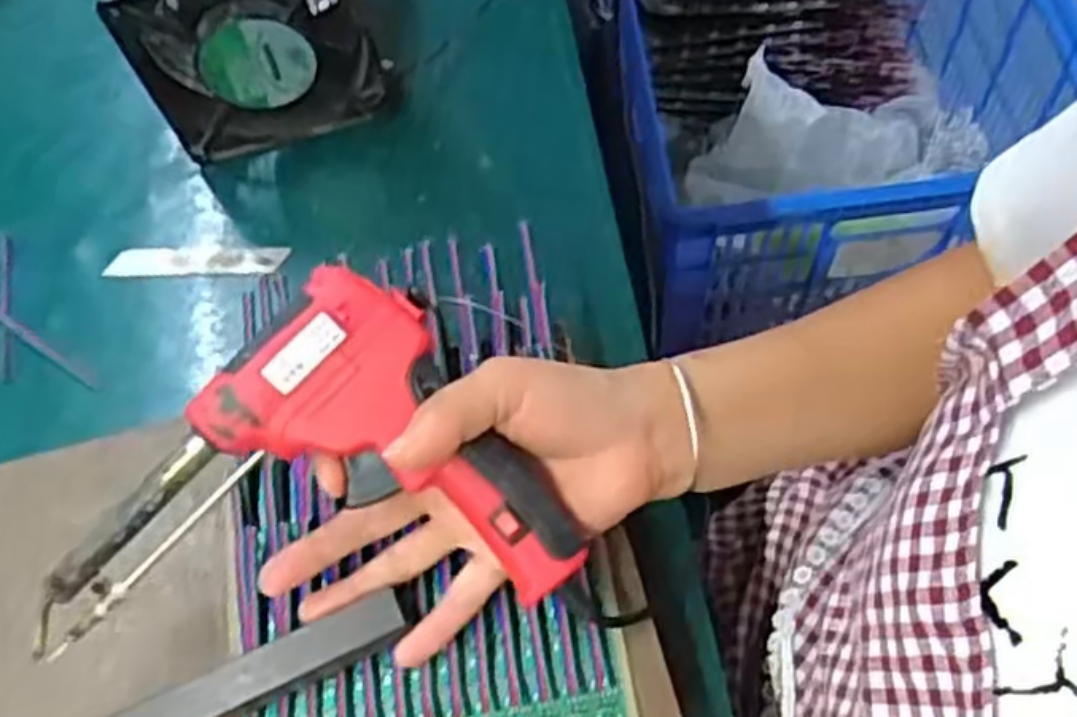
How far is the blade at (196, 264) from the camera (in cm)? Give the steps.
Endpoints: (107, 264), (286, 259)
Real size ~ 10.1 cm
Size in the image = sqrt((286 - 107)**2 + (264 - 259)**2) = 179 px
Focal length ~ 990 px
Distance from the camera = focal length * real size / size in the image = 990 * 10.1 / 179 = 55.9 cm
